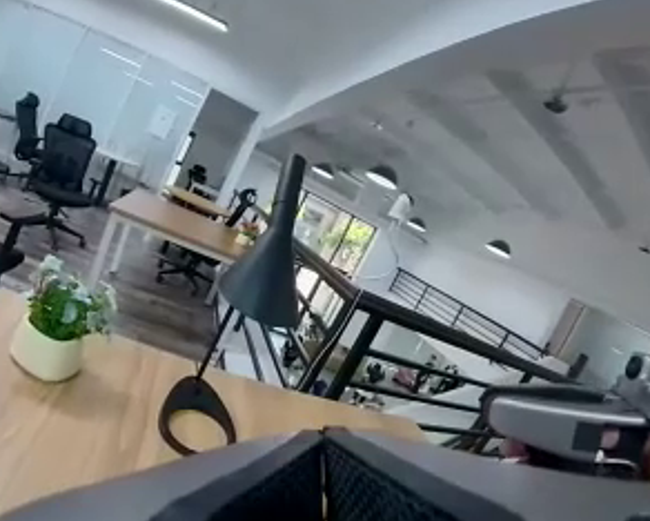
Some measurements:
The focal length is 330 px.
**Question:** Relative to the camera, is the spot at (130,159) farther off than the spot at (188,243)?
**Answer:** yes

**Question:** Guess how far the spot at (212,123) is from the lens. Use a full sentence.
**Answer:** Along the camera's viewing axis, the spot at (212,123) is 5.16 m out.

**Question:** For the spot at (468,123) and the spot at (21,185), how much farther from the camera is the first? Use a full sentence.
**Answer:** Measured from the camera, the spot at (468,123) sits behind the spot at (21,185) by 1.18 m.

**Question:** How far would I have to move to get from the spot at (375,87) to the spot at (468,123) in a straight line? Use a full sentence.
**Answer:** Between the spot at (375,87) and the spot at (468,123), the distance is 2.76 m.

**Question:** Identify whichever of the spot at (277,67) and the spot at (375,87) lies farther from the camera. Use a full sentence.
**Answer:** In terms of distance to the camera, between the spot at (277,67) and the spot at (375,87) the larger belongs to the spot at (277,67).

